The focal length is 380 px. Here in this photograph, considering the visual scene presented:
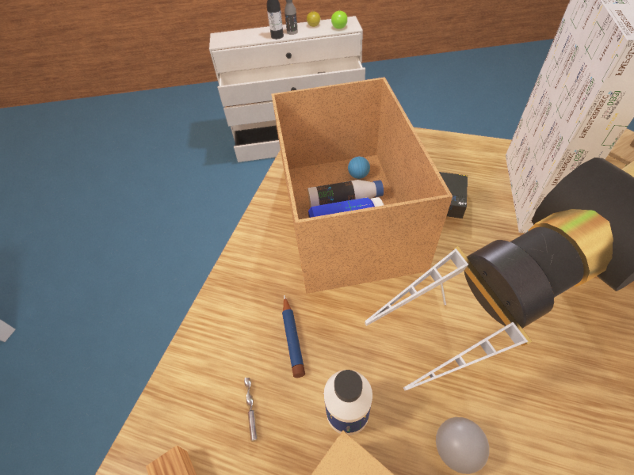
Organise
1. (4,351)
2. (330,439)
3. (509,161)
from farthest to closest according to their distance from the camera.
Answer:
(4,351), (509,161), (330,439)

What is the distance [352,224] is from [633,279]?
0.306 m

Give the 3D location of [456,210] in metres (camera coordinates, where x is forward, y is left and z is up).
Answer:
(0.661, -0.243, 0.048)

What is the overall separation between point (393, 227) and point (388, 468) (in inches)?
11.42

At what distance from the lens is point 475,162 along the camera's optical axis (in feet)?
2.505

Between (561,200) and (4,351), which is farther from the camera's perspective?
(4,351)

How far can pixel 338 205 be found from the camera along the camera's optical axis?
0.611 metres

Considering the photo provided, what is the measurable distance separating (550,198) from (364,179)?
388mm

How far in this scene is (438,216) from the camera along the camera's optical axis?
50.3 centimetres

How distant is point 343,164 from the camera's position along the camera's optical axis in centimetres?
77.8

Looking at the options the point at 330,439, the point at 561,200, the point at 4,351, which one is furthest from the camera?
the point at 4,351

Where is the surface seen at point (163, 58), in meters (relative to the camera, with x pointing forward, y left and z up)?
(2.519, 1.017, 1.186)

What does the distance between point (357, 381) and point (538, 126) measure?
50.7cm

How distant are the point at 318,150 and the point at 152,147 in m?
1.815

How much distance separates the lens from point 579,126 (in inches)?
18.94

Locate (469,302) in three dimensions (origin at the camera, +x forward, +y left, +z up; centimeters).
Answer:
(57.1, -23.0, -9.7)

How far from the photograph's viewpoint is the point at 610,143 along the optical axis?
491 millimetres

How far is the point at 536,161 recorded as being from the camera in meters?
0.604

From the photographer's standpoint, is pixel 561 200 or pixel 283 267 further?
pixel 283 267

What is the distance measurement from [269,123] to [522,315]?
1.934 m

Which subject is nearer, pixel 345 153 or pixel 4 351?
pixel 345 153

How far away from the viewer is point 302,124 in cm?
70.3

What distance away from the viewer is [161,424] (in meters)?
0.487
